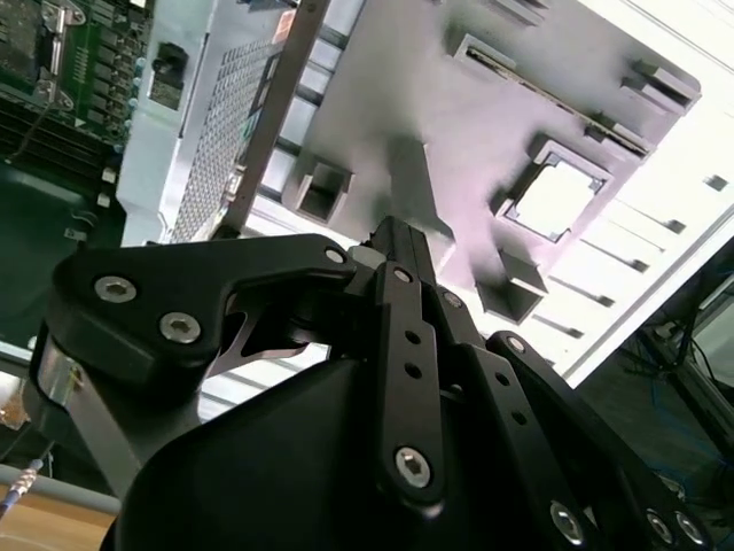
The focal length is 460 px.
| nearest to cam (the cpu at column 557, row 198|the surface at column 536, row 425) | The surface at column 536, row 425. |
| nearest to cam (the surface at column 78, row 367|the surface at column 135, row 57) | The surface at column 78, row 367. |
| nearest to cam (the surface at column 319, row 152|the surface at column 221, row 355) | The surface at column 221, row 355. |
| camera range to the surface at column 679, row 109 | 275 millimetres. |
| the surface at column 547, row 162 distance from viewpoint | 308 millimetres. |
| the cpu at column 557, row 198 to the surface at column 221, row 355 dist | 286 millimetres. |
